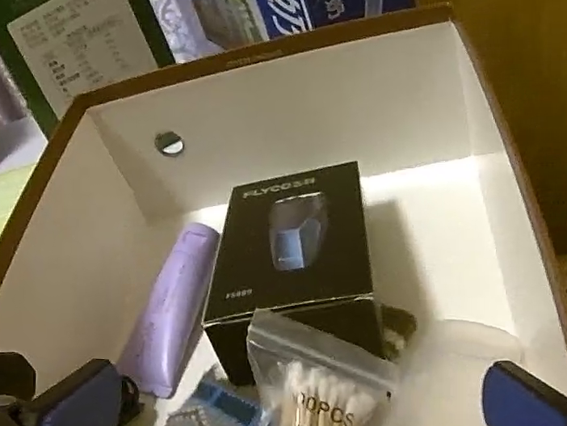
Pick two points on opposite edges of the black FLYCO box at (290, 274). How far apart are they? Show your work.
True size ≈ 7.8 cm
Endpoints: (210, 286), (369, 263)
Apparent size = √((369 − 210)² + (286 − 263)²) = 161 px
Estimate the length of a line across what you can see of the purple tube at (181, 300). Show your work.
True size ≈ 10.8 cm
Endpoints: (140, 388), (215, 230)
Apparent size = √((215 − 140)² + (388 − 230)²) = 175 px
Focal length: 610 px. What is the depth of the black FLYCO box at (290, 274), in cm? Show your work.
Distance = focal length × true size / apparent size = 610 × 7.8 / 161 = 29.6 cm
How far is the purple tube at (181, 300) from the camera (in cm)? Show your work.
Distance = focal length × true size / apparent size = 610 × 10.8 / 175 = 37.6 cm
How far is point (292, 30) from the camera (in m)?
0.445
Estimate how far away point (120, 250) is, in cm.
39.6
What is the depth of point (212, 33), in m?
0.632
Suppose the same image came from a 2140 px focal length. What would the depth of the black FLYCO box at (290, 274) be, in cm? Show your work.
Distance = focal length × true size / apparent size = 2140 × 7.8 / 161 = 103.7 cm
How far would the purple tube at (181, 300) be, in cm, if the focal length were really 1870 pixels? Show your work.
Distance = focal length × true size / apparent size = 1870 × 10.8 / 175 = 115.4 cm
